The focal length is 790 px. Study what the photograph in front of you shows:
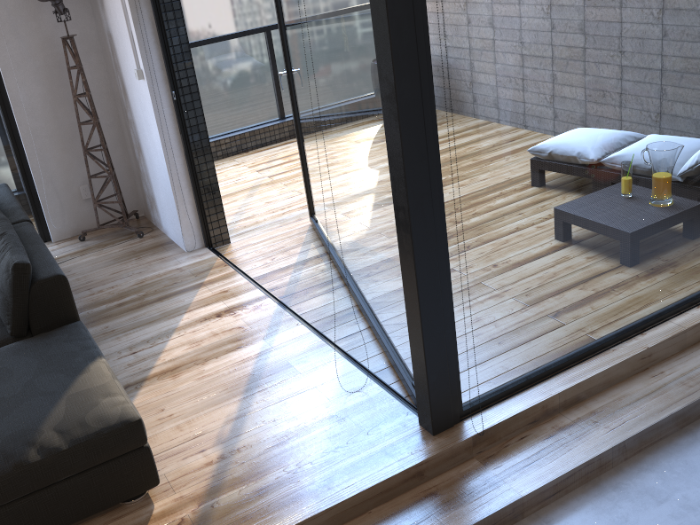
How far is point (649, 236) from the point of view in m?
3.42

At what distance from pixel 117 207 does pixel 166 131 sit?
1.23 m

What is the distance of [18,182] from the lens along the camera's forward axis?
5.47 meters

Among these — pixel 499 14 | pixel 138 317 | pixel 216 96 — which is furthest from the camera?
pixel 216 96

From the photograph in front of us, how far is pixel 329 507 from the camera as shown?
9.10 feet

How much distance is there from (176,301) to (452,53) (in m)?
2.44

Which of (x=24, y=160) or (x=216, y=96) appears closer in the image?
(x=24, y=160)

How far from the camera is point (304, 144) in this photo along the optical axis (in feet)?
16.3

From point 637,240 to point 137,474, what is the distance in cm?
224

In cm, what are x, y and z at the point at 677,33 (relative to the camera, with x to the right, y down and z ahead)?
(129, -90, 314)

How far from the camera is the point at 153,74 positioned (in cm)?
466

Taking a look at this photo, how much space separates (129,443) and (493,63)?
6.10 feet

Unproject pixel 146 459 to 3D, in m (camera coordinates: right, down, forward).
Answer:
(-0.75, 0.72, 2.87)

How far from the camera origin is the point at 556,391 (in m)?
3.23

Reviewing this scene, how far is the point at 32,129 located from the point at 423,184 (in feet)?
12.0

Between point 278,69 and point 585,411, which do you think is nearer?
point 585,411

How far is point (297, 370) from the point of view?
11.9 feet

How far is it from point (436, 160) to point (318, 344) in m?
1.41

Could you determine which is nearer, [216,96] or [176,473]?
[176,473]

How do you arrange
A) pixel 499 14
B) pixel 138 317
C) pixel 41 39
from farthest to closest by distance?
pixel 41 39 → pixel 138 317 → pixel 499 14

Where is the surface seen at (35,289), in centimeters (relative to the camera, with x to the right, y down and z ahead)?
(-142, 12, 349)

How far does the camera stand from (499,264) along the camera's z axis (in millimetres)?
3025

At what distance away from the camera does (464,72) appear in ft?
8.76
